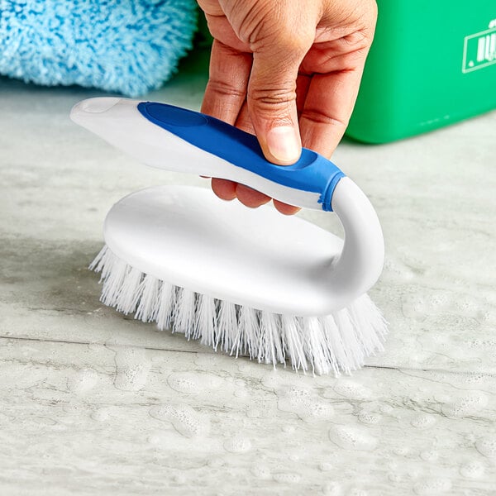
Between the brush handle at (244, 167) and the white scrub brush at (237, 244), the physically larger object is the white scrub brush.
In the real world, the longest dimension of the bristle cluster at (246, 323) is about 135 mm.
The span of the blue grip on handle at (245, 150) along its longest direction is 95 mm.
